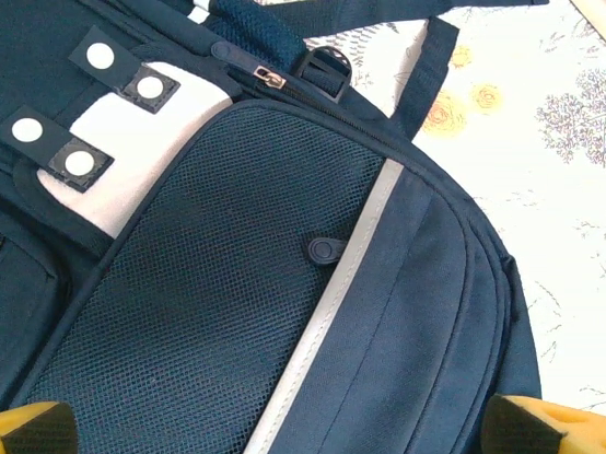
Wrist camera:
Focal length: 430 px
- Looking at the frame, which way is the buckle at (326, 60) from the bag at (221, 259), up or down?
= up
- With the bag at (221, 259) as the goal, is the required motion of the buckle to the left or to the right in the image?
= left
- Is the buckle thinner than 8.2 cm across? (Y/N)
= Y
